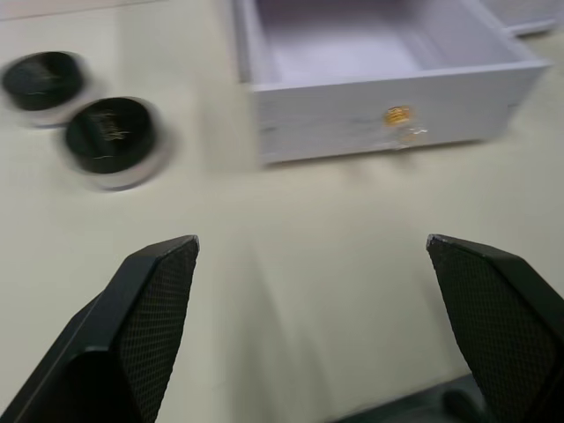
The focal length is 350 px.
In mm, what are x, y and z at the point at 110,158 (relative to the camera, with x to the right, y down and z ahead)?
(-87, -27, 175)

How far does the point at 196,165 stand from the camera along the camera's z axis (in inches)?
8.12

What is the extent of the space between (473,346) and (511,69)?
154 mm

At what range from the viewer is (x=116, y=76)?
10.55 inches

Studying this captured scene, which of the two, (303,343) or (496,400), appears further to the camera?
(303,343)

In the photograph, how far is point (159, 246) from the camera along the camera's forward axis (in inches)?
3.40

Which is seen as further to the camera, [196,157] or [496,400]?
[196,157]

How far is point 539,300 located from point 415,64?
219 mm

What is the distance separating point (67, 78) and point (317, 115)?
0.542ft

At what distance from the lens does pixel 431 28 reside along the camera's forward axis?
0.794 feet

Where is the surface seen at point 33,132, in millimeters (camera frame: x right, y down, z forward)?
(-169, -54, 233)

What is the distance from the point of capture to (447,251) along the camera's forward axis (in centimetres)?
9.1

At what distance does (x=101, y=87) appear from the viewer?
0.261 meters

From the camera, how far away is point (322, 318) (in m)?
0.149

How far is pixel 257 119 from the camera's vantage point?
0.169m

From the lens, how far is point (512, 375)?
2.60 inches

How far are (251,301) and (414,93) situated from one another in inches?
5.11

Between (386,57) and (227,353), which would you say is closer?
(227,353)

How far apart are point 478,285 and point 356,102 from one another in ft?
0.391

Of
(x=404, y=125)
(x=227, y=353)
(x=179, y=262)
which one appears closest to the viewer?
(x=179, y=262)

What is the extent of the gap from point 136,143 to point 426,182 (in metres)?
0.159

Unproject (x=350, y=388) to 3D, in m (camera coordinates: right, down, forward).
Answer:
(0.026, 0.068, 0.133)

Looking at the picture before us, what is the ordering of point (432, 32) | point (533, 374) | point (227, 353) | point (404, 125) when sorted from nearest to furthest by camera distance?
point (533, 374) → point (227, 353) → point (404, 125) → point (432, 32)
